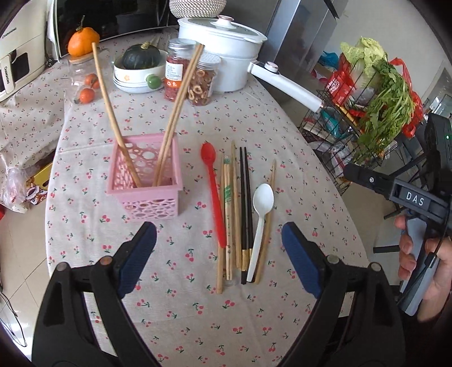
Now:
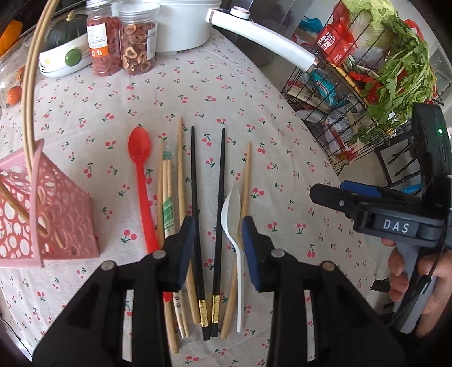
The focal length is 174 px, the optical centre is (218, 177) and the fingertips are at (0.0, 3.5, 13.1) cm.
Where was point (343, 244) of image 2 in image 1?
[340, 234]
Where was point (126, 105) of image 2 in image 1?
[195, 126]
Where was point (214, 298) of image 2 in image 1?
[250, 251]
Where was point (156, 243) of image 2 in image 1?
[220, 210]
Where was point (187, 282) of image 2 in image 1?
[236, 236]
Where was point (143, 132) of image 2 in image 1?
[211, 146]
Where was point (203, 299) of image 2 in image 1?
[245, 249]
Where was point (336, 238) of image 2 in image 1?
[334, 229]
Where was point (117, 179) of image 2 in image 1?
[193, 172]
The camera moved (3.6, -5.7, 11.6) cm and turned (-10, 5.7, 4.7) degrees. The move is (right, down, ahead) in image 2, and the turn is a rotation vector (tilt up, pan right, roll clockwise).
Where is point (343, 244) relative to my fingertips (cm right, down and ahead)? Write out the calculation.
In image 1: (340, 234)
Lens distortion: too large to triangulate
Estimated depth ≈ 20.0 cm
Right of the camera ≈ 19.1 cm
Down from the camera ≈ 10.2 cm
Offset = (right, down, depth) - fingertips = (19.1, 10.2, 20.0) - (0.0, 3.5, 13.1) = (19.1, 6.7, 6.9) cm
Is that point where the fingertips would close? no
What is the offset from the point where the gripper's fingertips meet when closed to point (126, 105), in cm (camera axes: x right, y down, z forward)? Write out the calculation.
In image 1: (195, 126)
Lens distortion: too large to triangulate
Estimated depth ≈ 20.0 cm
Right of the camera ≈ -12.7 cm
Down from the camera ≈ -9.9 cm
Offset = (right, down, depth) - fingertips = (-12.7, -9.9, 20.0) - (0.0, 3.5, 13.1) = (-12.7, -13.4, 6.9) cm
Is that point where the fingertips would close? no
